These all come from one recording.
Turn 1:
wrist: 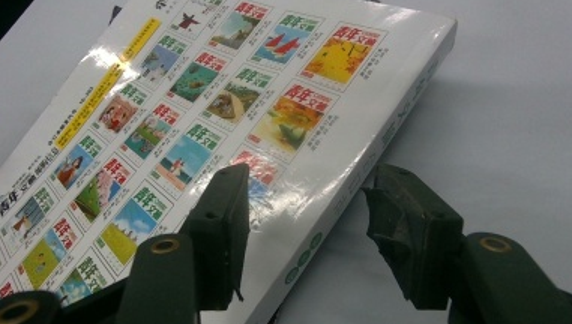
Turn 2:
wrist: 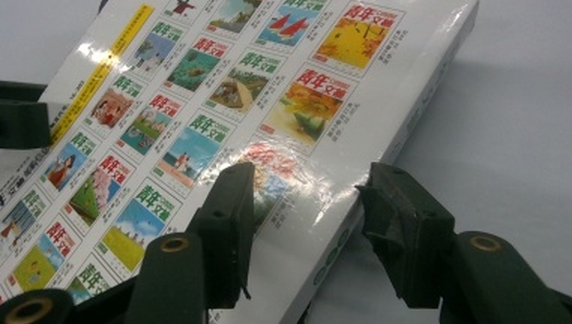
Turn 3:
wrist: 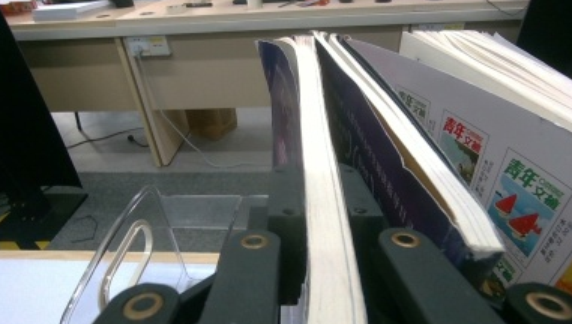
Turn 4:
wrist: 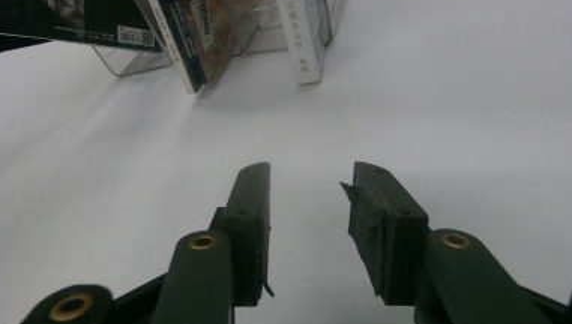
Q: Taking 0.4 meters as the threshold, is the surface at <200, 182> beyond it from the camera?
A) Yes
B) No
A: B
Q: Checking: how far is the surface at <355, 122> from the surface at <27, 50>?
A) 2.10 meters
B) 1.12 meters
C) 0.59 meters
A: C
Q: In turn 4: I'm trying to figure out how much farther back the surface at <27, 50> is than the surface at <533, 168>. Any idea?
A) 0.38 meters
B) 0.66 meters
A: A
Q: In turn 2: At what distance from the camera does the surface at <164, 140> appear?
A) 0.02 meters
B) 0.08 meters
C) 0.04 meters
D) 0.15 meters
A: D
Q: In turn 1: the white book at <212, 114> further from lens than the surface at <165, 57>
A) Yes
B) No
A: B
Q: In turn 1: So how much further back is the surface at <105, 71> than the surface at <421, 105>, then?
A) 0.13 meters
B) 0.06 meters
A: B
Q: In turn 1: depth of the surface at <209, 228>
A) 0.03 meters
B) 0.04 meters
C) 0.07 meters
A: C
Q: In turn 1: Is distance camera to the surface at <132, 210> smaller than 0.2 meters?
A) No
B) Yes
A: B
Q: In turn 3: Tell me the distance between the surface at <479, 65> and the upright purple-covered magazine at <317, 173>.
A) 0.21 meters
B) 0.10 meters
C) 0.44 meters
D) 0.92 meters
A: B
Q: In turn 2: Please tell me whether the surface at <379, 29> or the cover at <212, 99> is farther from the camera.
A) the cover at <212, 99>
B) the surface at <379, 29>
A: A
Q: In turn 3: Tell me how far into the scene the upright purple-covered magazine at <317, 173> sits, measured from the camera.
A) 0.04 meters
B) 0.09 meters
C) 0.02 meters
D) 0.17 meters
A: B
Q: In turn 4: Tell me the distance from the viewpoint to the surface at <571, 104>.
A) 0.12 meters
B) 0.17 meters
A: B
